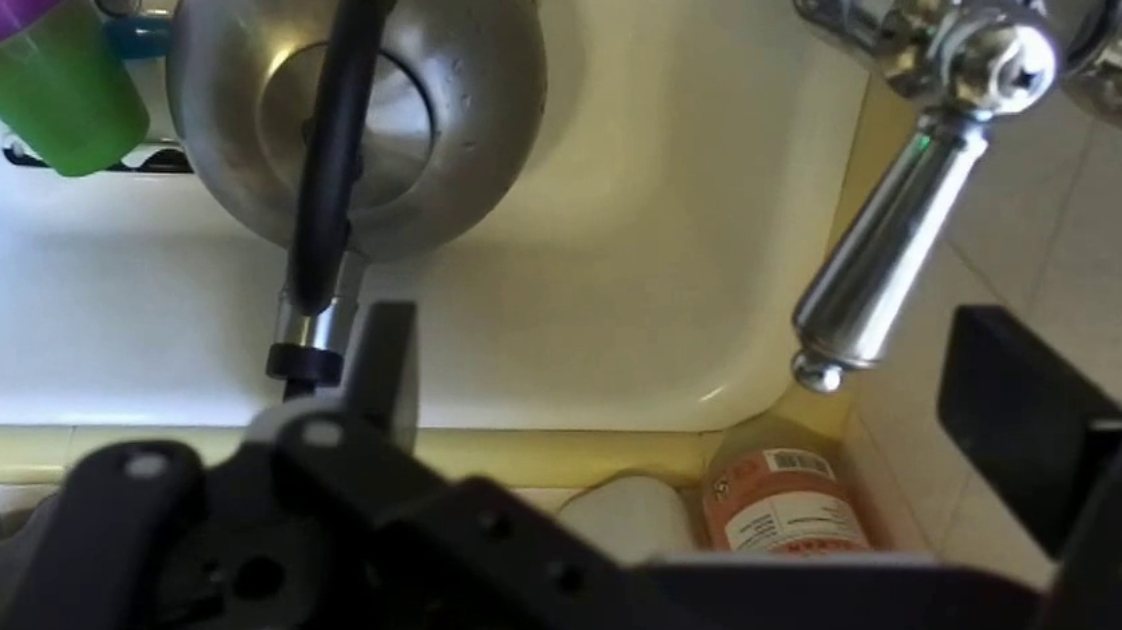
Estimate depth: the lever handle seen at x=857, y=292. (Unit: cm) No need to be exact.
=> About 20 centimetres
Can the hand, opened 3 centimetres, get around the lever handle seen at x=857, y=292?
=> Yes
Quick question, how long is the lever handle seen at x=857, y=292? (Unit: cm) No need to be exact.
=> About 6 centimetres
